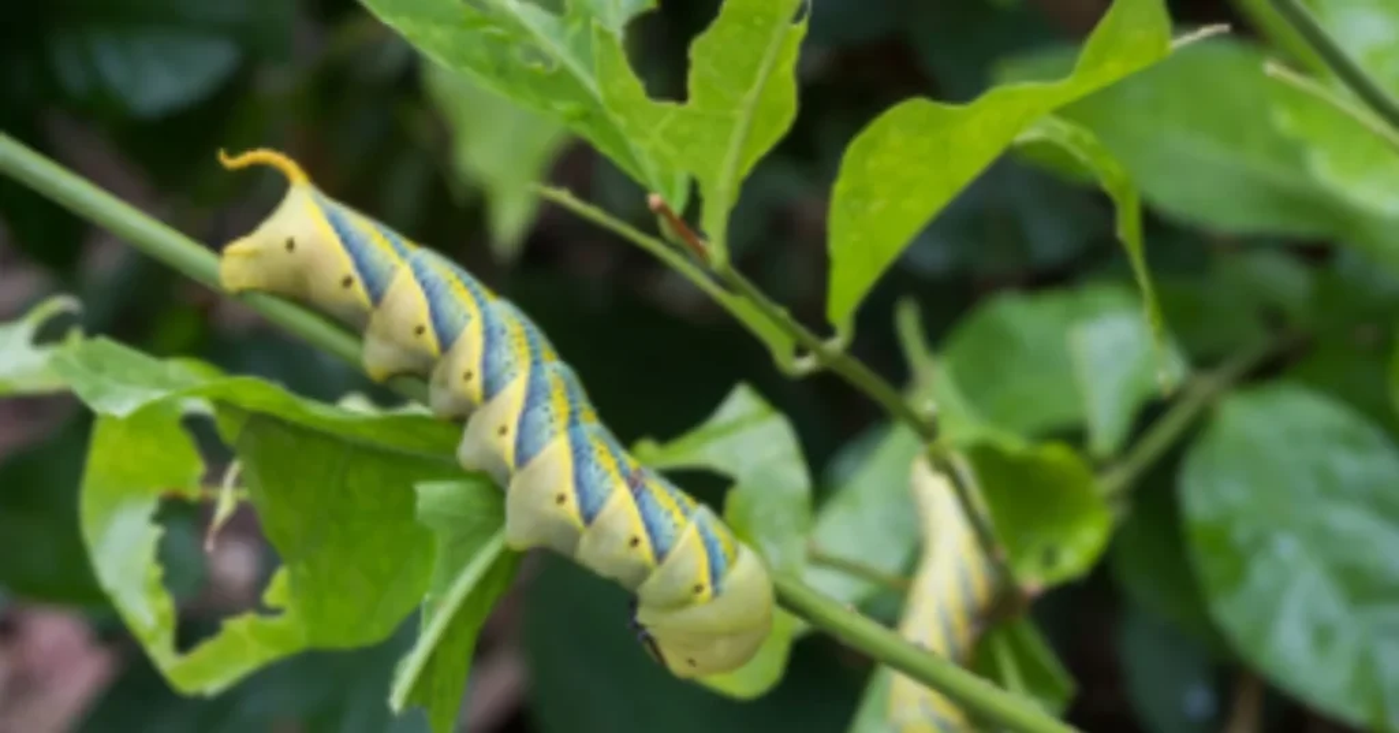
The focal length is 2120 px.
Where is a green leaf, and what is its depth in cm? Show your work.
Location: (288, 488)
Opposite edges: (53, 364), (428, 577)
Apparent size = √((428 − 53)² + (577 − 364)²) = 431 px
True size ≈ 6.2 cm
Distance = focal length × true size ÷ apparent size = 2120 × 6.2 ÷ 431 = 30.5 cm
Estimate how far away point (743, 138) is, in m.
0.282
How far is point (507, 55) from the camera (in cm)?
28.7
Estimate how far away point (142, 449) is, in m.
0.318
